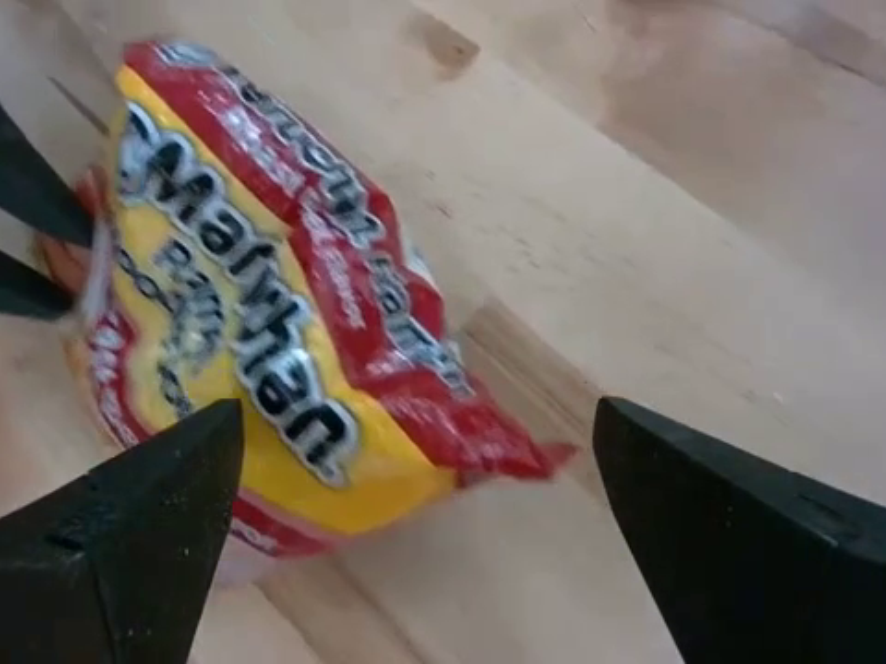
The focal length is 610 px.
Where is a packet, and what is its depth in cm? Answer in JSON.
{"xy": [255, 286], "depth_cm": 11.8}
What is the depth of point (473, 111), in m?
0.149
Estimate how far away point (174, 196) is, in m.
0.124
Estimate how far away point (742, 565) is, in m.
0.071
